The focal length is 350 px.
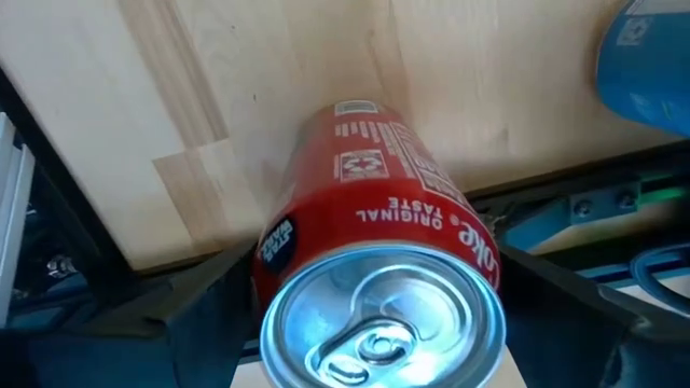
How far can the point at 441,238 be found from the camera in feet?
0.242

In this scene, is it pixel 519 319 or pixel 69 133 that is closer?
pixel 519 319

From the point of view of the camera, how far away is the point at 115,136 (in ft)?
0.582

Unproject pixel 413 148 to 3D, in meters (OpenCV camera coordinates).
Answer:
(0.022, -0.014, 0.109)

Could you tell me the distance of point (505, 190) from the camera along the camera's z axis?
0.184 metres

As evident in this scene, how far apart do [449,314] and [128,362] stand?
6.2 centimetres

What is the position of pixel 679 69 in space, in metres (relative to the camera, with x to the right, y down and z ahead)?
(0.119, -0.044, 0.123)

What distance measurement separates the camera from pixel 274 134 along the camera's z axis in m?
0.177

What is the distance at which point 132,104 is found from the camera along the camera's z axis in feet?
0.560

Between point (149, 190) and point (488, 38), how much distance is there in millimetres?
189

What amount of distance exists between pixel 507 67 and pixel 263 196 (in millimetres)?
138

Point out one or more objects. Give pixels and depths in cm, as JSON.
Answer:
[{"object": "red can", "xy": [377, 290], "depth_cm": 7.6}, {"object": "wooden table", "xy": [271, 96], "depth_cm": 16.9}]

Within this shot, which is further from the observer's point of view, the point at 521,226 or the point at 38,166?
the point at 38,166

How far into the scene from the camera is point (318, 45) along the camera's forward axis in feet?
0.525

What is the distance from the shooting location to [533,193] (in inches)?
6.83

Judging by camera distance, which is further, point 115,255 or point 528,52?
point 115,255

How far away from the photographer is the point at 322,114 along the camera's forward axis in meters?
0.158

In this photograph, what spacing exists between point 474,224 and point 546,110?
4.82 inches
